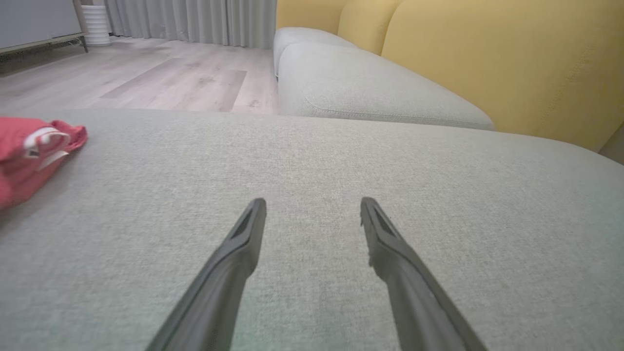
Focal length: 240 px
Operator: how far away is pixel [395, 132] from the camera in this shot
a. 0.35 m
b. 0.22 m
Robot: a
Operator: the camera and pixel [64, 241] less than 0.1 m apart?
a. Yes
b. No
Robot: b
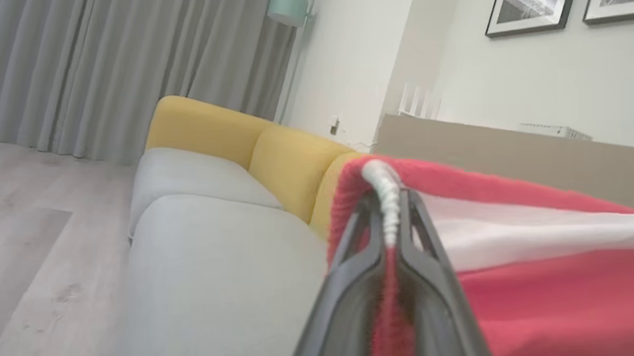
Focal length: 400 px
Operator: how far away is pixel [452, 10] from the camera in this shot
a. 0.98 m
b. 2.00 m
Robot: b
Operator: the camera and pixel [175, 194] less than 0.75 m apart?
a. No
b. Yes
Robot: a
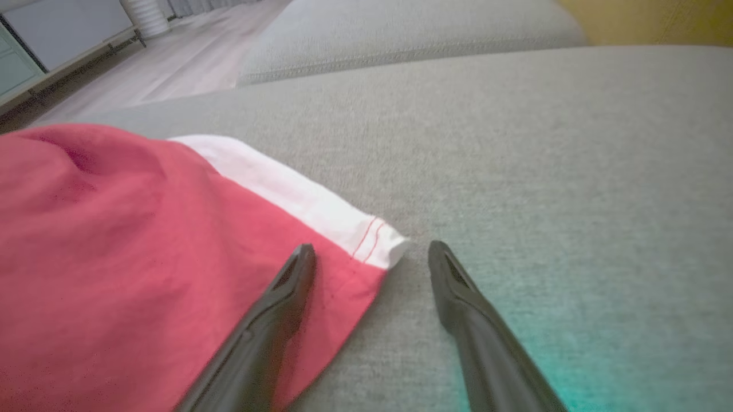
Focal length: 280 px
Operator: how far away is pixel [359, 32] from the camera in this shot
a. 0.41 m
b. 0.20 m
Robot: a
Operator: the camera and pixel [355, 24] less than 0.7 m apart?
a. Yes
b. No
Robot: a
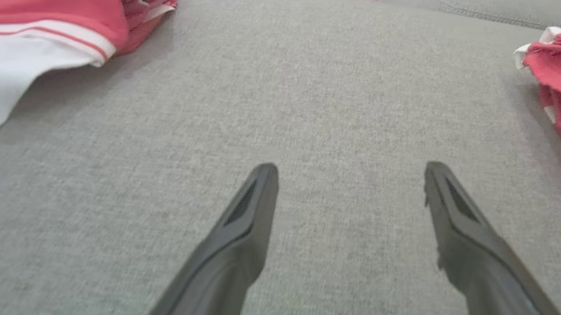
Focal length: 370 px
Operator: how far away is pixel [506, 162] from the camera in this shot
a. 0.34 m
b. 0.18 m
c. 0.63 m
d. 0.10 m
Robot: b
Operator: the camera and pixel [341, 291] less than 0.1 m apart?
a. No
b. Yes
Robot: a
